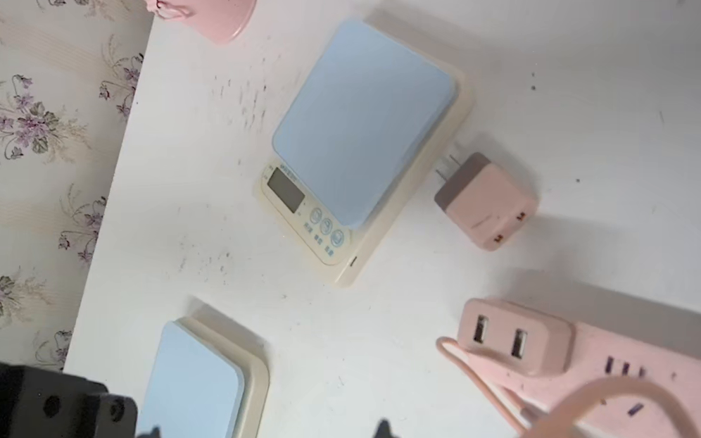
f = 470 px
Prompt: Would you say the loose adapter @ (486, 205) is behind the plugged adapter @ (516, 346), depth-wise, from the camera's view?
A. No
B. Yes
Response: B

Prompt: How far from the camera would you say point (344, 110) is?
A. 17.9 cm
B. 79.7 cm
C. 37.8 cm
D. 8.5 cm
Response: C

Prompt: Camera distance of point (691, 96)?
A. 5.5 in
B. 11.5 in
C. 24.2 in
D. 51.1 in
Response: B

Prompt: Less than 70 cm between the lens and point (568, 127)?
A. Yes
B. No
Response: A

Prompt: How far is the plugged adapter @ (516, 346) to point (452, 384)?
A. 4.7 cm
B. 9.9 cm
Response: B

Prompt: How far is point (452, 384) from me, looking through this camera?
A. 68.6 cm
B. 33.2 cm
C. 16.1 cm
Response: B

